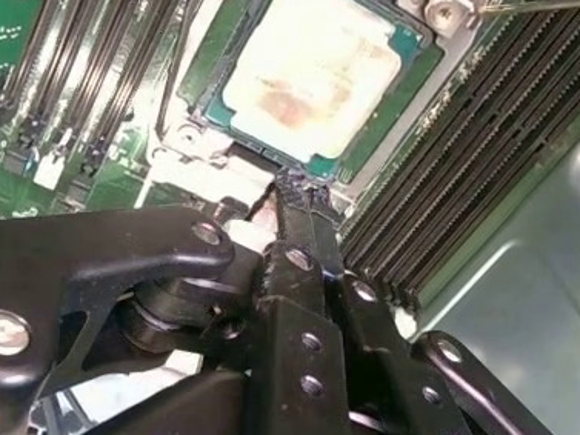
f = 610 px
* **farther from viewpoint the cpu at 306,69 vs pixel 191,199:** pixel 191,199
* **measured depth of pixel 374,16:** 17.8 cm
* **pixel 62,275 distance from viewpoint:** 8.2 cm
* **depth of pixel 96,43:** 18.0 cm
